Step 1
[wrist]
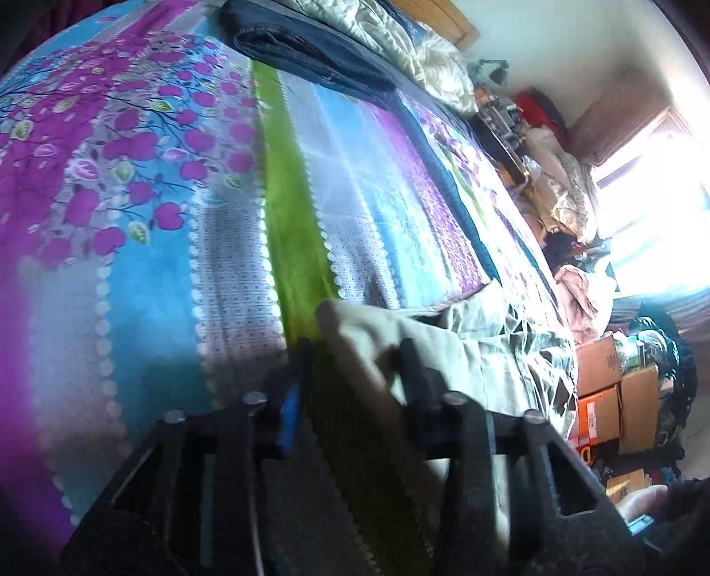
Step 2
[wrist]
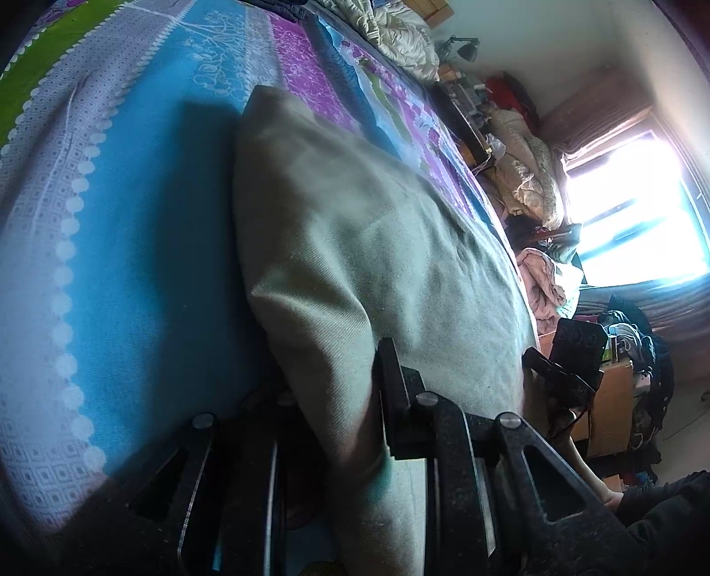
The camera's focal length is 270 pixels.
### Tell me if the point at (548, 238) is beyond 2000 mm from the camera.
no

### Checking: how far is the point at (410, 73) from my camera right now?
about 1168 mm

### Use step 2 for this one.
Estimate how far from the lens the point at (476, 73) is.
about 1511 mm

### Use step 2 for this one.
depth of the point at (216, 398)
about 83 mm

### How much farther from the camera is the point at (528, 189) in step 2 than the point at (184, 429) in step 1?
1330 mm

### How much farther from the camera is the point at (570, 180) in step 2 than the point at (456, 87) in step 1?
213 mm

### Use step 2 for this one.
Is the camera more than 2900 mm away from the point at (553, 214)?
no

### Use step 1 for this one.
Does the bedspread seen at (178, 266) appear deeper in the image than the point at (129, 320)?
yes

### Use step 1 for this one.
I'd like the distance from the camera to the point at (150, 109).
about 123 mm

